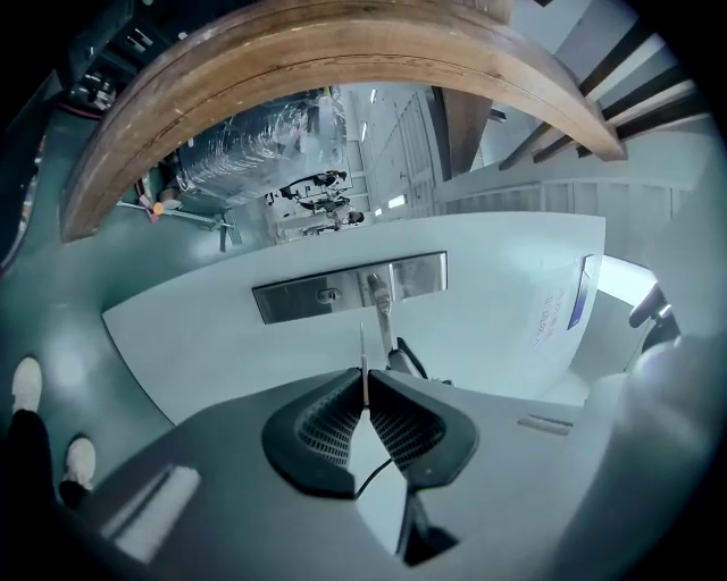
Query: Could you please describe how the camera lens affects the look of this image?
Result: Strong fisheye distortion with dark corners
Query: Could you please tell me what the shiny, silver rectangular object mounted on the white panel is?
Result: It is a metal door plate with a handle on it.
Query: is the spot at [241, 314] more distant from the lens than the spot at [453, 166]
Result: No
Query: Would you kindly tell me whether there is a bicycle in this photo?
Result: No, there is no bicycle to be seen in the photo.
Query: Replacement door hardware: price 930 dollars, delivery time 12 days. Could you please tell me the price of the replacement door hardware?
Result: The price of the replacement door hardware is 930 dollars.
